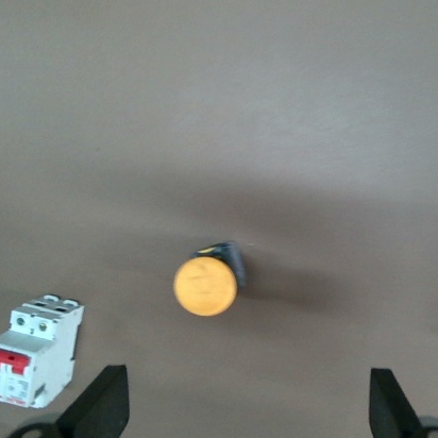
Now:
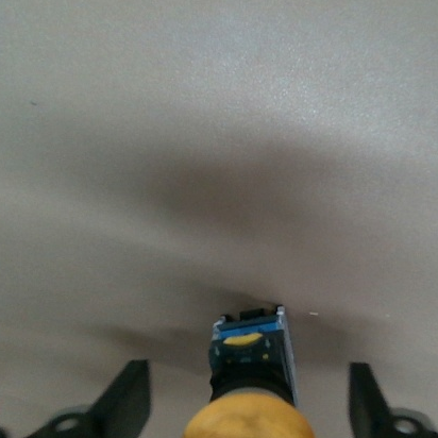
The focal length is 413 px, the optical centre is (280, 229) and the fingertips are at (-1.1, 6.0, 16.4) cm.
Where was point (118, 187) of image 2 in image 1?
[148, 203]
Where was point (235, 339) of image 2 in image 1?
[203, 251]
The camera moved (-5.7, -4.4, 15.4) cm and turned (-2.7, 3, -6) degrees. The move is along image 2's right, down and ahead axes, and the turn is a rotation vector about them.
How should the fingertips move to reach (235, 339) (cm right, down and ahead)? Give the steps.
Match in image 1: (203, 251)
Lens distortion: small
Without the rotation = (203, 251) rotated by (2.7, -3, 6) degrees = (180, 222)
Parallax in y = 222 - 339 = -117 px
Pixels from centre = 222 - 229 = -7 px
Depth = (focal length * move down - pixels from centre * move ahead) / parallax = (413 * (-4.4) - (-7) * 15.4) / (-117) = (-1817.2 - (-107.8)) / (-117) = -1709.4 / (-117) = 14.6 cm
Right of the camera = (x - centre x) * depth / focal length = (235 - 280) * 14.6 / 413 = -1.6 cm
Down from the camera = (y - centre y) * depth / focal length = (339 - 229) * 14.6 / 413 = 3.9 cm
From the fingertips = (right, down, depth) - fingertips = (-1.6, 3.9, 14.6) - (-1.1, 6.0, 16.4) = (-0.5, -2.1, -1.8) cm
Between the fingers? no
